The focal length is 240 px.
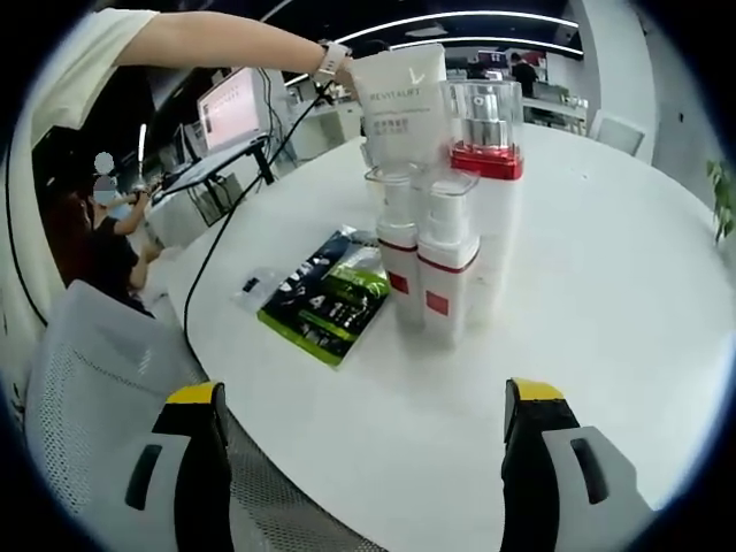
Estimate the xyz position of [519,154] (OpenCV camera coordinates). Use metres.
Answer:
(0.076, -0.060, 0.090)

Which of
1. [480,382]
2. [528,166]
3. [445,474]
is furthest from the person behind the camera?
[528,166]

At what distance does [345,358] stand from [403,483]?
10.5 centimetres

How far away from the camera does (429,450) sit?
119mm

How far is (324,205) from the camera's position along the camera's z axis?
0.39 meters

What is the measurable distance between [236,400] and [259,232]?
288 millimetres

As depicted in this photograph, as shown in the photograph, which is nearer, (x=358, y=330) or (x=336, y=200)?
(x=358, y=330)

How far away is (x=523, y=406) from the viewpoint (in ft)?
0.23

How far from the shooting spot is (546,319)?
0.517ft

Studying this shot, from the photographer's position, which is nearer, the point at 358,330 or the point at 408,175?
the point at 408,175

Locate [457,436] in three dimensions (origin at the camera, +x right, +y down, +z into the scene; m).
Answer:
(0.058, 0.099, 0.120)

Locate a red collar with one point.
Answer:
[485,155]

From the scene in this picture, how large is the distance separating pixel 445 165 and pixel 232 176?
2014mm

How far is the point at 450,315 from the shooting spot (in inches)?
5.44

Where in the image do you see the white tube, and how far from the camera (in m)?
(404, 109), 0.109 m

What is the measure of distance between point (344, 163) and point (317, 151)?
121.36 inches

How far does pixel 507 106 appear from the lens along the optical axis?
0.254 ft

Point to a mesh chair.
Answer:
(104, 380)

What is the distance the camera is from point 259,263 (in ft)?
1.02

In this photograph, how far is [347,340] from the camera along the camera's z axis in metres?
0.19
